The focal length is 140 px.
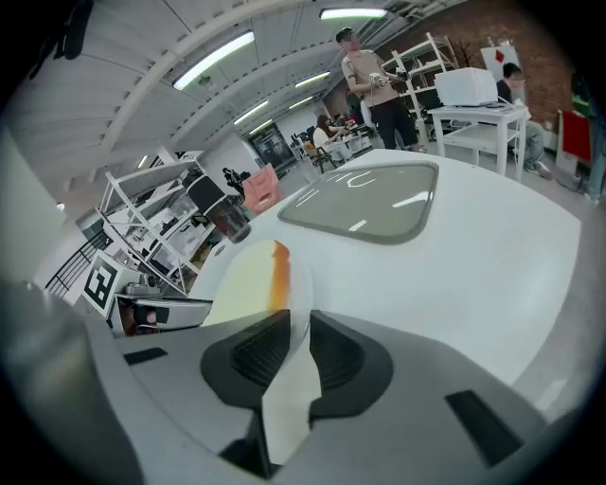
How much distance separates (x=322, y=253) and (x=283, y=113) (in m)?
6.406

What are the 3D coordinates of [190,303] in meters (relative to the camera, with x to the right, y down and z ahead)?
(-0.133, 0.076, 0.138)

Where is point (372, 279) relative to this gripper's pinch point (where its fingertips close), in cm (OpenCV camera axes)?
(8.9, -0.7, 4.6)

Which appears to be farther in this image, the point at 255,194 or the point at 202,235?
the point at 255,194

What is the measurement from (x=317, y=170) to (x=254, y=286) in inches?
158.59

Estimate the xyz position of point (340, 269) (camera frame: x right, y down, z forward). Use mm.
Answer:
(52, 40, 187)

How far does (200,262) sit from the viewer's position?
172.3 cm

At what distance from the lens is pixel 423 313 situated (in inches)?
3.93

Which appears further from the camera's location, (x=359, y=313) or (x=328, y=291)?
(x=328, y=291)

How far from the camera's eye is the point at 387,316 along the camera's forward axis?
11.7 centimetres

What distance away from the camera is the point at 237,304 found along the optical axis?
0.420ft

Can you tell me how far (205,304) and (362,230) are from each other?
23.9 centimetres

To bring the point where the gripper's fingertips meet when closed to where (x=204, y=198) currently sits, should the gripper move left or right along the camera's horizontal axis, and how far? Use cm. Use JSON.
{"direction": "left", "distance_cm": 27.0}

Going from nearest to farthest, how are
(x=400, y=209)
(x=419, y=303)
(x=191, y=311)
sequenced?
(x=419, y=303)
(x=191, y=311)
(x=400, y=209)

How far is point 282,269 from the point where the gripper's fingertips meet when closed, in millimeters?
39

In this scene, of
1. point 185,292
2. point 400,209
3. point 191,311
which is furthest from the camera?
point 185,292

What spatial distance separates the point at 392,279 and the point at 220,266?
43.8cm

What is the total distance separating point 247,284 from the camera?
135 mm

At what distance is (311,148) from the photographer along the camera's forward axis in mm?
2665

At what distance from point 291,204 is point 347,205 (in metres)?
0.204

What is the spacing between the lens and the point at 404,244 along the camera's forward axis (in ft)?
0.522

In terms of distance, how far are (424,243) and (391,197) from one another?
0.118 m

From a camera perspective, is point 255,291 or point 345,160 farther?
point 345,160

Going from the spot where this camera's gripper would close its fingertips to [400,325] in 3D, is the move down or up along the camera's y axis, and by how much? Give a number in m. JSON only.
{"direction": "down", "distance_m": 0.025}

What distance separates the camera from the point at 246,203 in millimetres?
2181

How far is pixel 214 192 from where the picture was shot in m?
0.367

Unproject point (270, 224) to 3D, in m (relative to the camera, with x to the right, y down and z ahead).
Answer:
(-0.093, -0.045, 0.421)
